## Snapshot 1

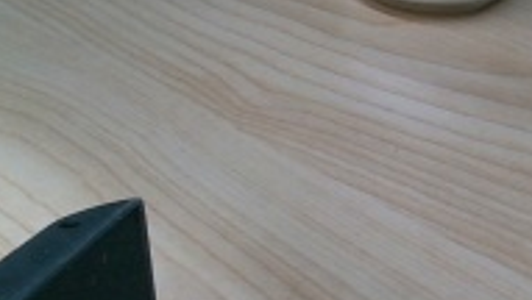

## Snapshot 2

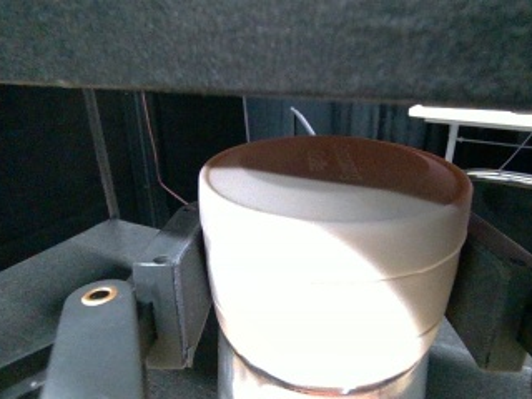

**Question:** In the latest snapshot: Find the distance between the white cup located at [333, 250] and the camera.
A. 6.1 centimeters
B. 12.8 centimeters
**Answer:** A

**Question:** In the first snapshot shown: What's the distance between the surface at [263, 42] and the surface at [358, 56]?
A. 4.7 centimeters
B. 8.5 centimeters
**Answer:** A

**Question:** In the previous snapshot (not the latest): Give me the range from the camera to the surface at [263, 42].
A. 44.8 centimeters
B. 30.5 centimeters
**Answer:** B

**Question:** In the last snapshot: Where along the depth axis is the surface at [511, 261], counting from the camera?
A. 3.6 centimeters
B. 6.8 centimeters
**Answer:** B

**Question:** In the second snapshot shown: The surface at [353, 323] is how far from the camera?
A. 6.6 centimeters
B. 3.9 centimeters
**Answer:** A

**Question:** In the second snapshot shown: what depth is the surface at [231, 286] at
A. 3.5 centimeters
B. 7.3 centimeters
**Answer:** B

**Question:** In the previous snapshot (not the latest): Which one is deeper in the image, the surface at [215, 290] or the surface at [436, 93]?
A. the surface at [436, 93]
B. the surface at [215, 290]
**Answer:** A

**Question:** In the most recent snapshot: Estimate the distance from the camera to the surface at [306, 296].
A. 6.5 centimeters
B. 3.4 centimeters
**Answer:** A

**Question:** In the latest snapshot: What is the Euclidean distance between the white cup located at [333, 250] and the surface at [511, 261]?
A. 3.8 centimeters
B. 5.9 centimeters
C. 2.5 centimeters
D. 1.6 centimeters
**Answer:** A

